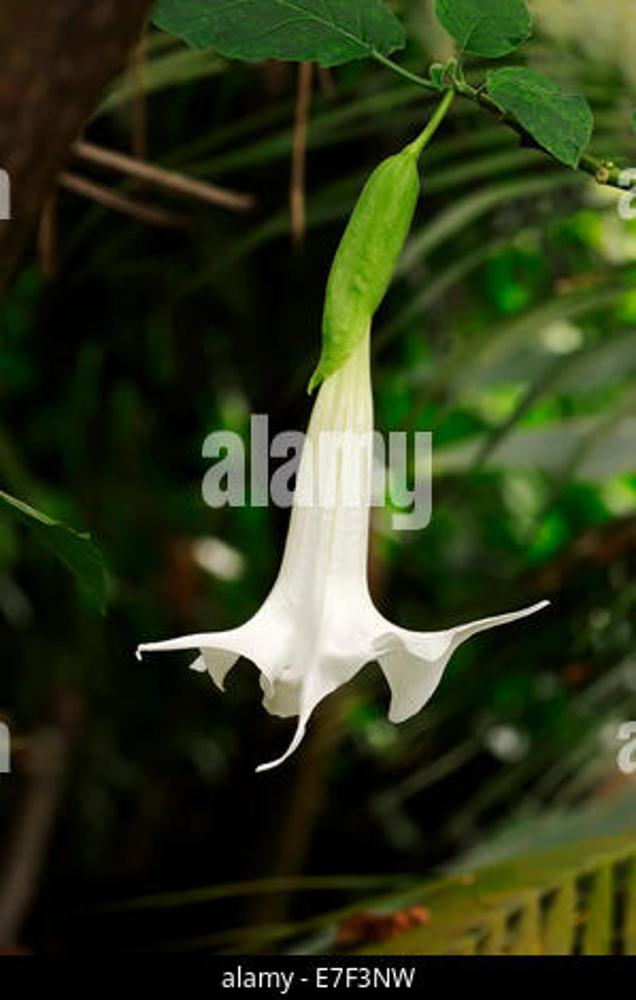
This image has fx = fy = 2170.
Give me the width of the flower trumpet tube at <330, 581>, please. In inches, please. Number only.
6.5
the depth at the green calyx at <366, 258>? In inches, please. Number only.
34.4
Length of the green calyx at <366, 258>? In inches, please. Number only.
4.2
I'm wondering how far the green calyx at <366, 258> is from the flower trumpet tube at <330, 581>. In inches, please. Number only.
5.3
